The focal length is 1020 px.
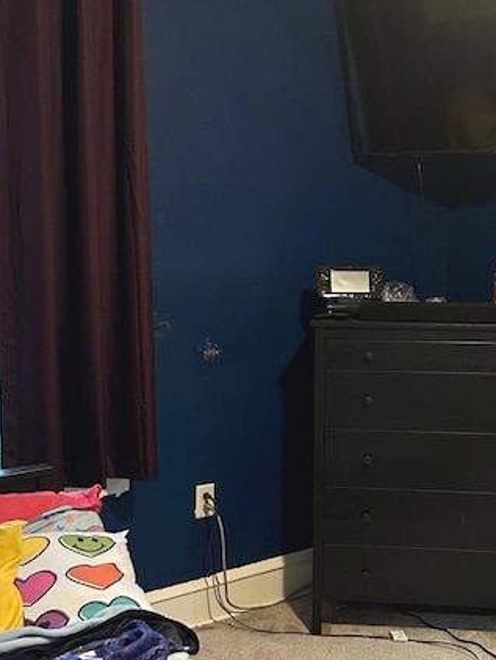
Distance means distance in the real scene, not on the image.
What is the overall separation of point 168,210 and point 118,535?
1.21m

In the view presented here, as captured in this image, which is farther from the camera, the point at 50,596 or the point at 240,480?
the point at 240,480

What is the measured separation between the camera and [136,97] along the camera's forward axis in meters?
3.11

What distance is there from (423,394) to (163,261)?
3.14 ft

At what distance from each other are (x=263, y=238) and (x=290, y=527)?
1088 millimetres

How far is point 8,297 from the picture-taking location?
3.02 meters

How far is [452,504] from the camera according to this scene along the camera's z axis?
10.9 ft

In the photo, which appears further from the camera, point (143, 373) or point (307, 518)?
point (307, 518)

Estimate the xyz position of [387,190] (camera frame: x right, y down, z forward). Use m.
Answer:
(0.54, -0.54, 3.97)

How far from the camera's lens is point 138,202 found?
314cm

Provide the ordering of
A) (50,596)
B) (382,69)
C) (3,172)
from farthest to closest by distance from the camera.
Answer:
(382,69), (3,172), (50,596)

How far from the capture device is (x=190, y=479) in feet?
11.6

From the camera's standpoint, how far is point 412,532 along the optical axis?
3.35 metres

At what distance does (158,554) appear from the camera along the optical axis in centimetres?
348

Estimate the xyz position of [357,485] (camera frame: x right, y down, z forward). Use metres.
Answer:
(0.37, 0.52, 3.37)

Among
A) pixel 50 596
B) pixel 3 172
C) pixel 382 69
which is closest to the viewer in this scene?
pixel 50 596

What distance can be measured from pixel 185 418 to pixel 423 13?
62.2 inches

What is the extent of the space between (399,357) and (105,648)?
148 centimetres

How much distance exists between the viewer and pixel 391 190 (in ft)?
13.1

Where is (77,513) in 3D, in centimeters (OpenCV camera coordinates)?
(-43, 47, 263)

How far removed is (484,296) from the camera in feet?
13.3

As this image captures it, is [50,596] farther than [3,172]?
No

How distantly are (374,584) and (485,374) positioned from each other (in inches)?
31.8
